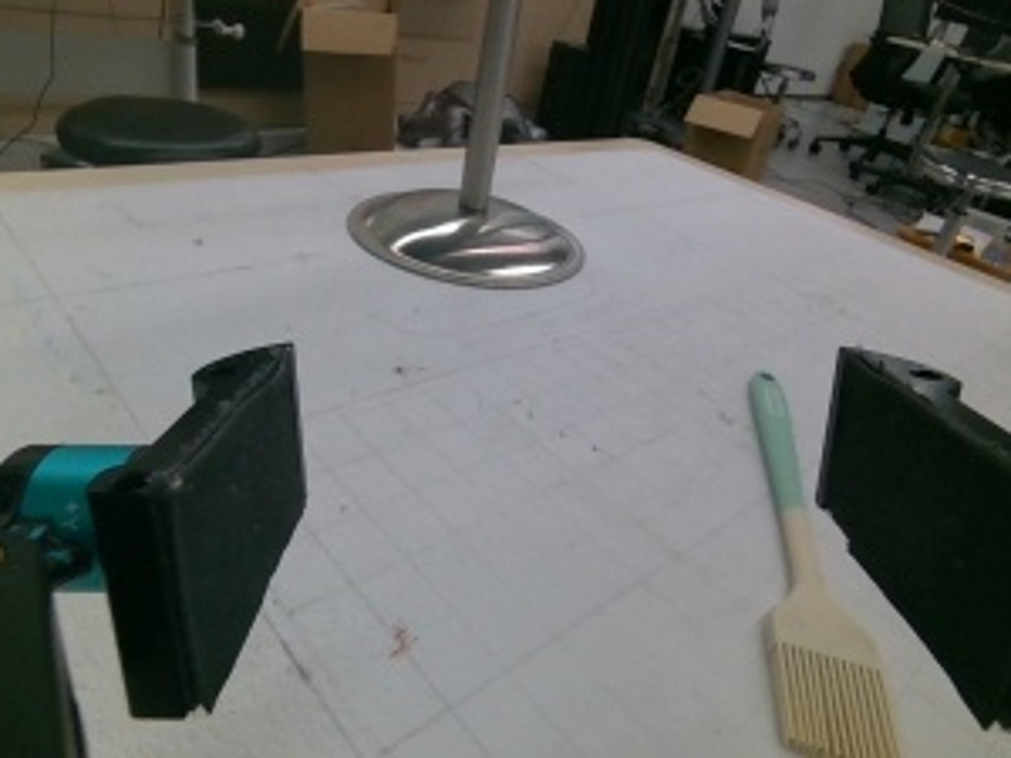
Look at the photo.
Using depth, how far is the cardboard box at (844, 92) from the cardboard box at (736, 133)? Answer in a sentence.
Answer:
The cardboard box at (844, 92) and the cardboard box at (736, 133) are 1.890 m apart.
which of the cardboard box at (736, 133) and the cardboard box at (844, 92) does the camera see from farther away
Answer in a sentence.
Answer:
Of the cardboard box at (736, 133) and the cardboard box at (844, 92), the one with the larger depth is the cardboard box at (844, 92).
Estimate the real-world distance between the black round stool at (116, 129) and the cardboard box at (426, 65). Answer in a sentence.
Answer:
Measured in 3D, the distance from the black round stool at (116, 129) to the cardboard box at (426, 65) is 1.856 m.
